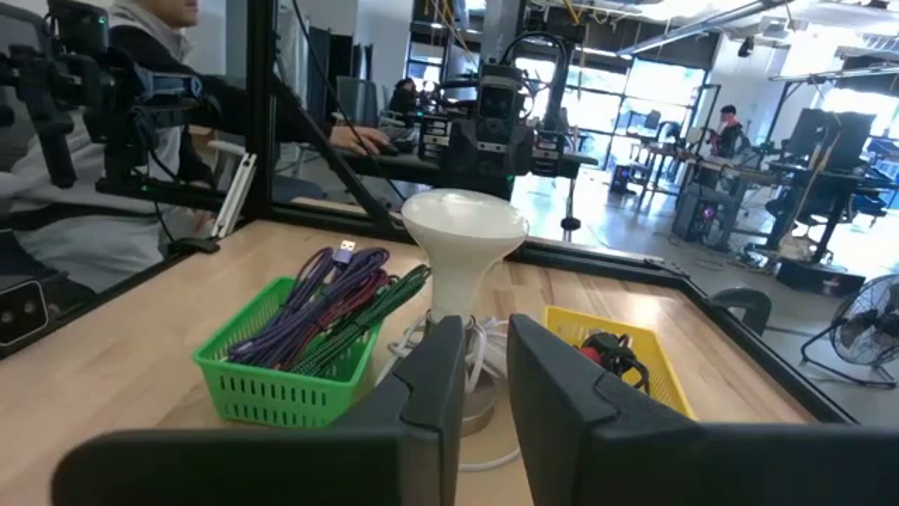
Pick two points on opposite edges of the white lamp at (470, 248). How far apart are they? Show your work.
Physical size ≈ 6.6 cm
Endpoints: (430, 259), (526, 233)
Size in the image = √((526 - 430)² + (259 - 233)²) = 99 px
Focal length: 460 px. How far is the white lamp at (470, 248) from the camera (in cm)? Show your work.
Distance from the camera = focal length × physical size / size in the image = 460 × 6.6 / 99 = 30.7 cm
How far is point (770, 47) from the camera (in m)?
4.104
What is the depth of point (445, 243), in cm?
28.8
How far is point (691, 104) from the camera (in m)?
4.282
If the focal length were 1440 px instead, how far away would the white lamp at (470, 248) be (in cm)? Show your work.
Distance from the camera = focal length × physical size / size in the image = 1440 × 6.6 / 99 = 96.0 cm
